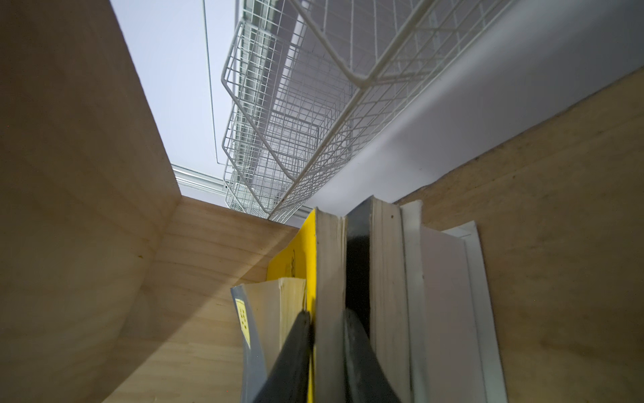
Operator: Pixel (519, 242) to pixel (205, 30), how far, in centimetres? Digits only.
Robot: 32.6
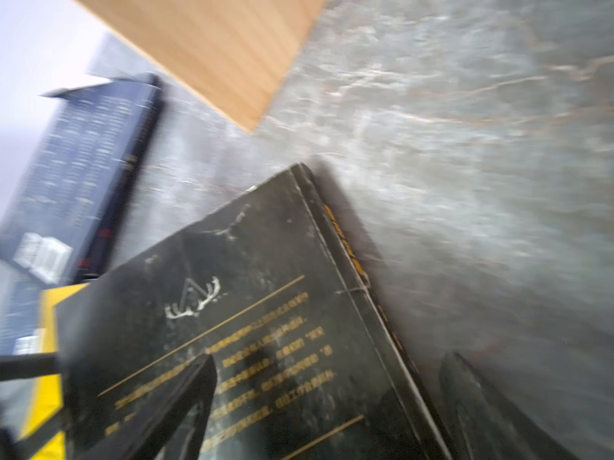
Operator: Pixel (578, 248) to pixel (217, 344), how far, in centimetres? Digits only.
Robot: 13.7
